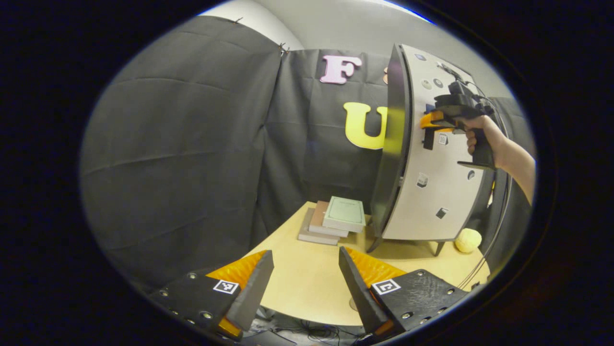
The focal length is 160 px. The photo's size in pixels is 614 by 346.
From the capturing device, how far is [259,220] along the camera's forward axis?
40.40 inches

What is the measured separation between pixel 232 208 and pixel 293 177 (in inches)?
17.60

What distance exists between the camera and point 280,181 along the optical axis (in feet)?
3.234

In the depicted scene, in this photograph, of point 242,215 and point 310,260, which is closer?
point 310,260

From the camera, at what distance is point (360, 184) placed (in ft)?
2.930

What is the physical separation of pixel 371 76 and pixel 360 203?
95.6 cm

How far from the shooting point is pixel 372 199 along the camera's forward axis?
708mm

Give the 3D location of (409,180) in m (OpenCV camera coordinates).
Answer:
(0.312, 0.018, 0.385)

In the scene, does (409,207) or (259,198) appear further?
(259,198)

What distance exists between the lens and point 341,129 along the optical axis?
874mm

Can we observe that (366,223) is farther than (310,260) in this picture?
Yes

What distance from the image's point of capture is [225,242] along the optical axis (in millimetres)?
785

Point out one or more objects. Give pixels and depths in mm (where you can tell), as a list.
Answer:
- cabinet (393, 144): 498 mm
- yellow ball (467, 240)
- light wooden table (307, 289): 341 mm

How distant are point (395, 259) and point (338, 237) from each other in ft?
0.922

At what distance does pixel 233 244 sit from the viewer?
2.736ft

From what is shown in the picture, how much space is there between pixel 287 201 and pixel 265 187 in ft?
0.615

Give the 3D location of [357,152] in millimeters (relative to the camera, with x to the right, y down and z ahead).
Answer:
(305, -151, 862)

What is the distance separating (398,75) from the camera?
361 millimetres
